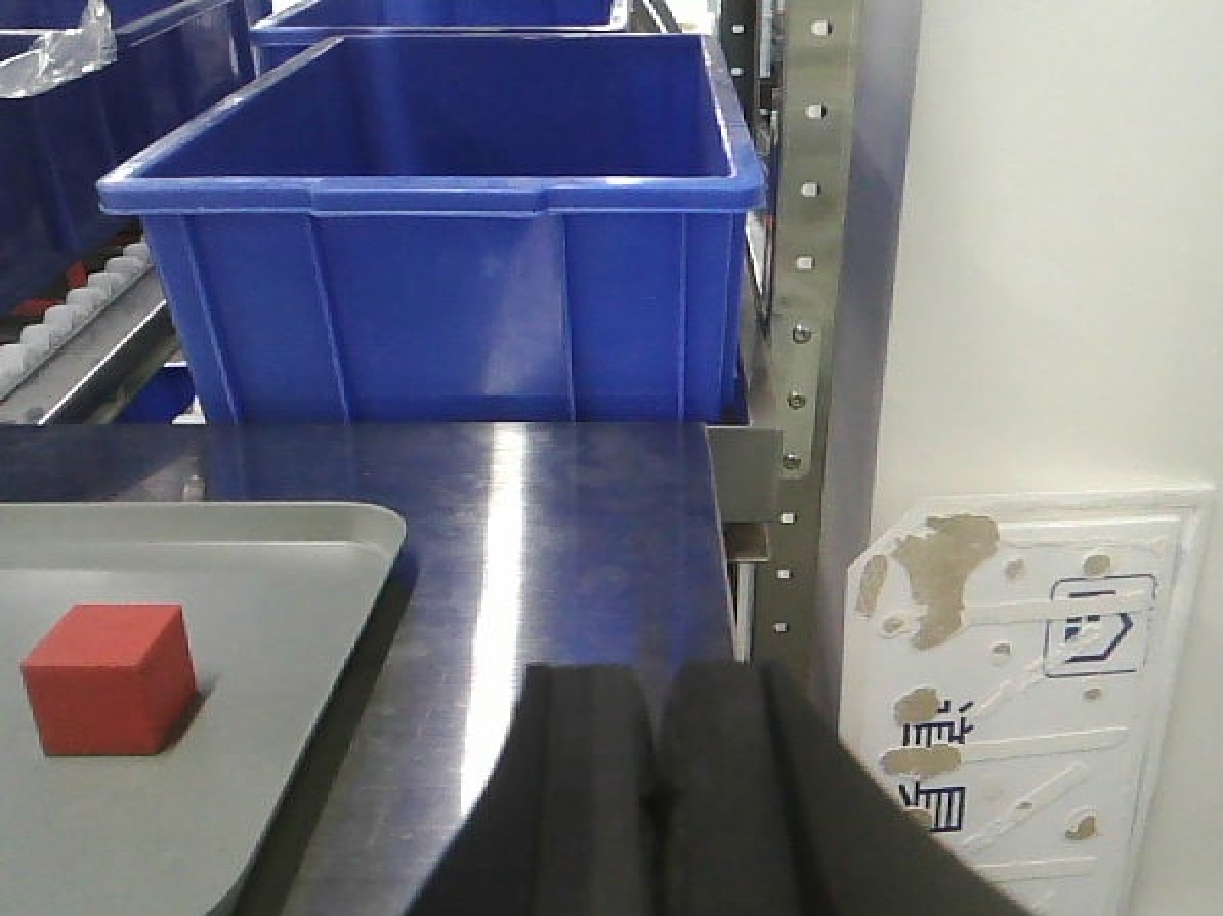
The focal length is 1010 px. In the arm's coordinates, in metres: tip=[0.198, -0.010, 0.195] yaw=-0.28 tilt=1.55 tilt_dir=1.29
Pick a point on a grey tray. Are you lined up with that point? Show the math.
Grey tray: pixel (125, 851)
Going straight down, the gripper lands at: (655, 710)
Offset right in the image ~ -0.160 m
Offset up in the image ~ 0.133 m (as if seen from straight overhead; perspective puts the point's pixel below the landing spot)
Image right, in the arm's axes = (cos(yaw), sin(yaw)) = (cos(-0.28), sin(-0.28)) = (0.961, -0.276)
Image up, in the arm's axes = (-sin(yaw), cos(yaw)) = (0.276, 0.961)
Move = offset right * image right + offset up * image up = -0.160 * (0.961, -0.276) + 0.133 * (0.276, 0.961) = (-0.117, 0.172) m
Target = tip + move = (0.198, -0.010) + (-0.117, 0.172) = (0.081, 0.162) m
Length of the move = sqrt((-0.117)**2 + 0.172**2) = 0.208 m
Lined up (within 0.02 m)? 0.208 >= 0.02, so no
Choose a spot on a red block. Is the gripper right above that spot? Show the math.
Red block: pixel (111, 675)
Going straight down, the gripper lands at: (655, 710)
Offset right in the image ~ -0.174 m
Offset up in the image ~ 0.172 m
Image right, in the arm's axes = (cos(yaw), sin(yaw)) = (cos(-0.28), sin(-0.28)) = (0.961, -0.276)
Image up, in the arm's axes = (-sin(yaw), cos(yaw)) = (0.276, 0.961)
Move = offset right * image right + offset up * image up = -0.174 * (0.961, -0.276) + 0.172 * (0.276, 0.961) = (-0.120, 0.213) m
Target = tip + move = (0.198, -0.010) + (-0.120, 0.213) = (0.078, 0.203) m
Length of the move = sqrt((-0.120)**2 + 0.213**2) = 0.244 m
Lined up (within 0.02 m)? 0.244 >= 0.02, so no
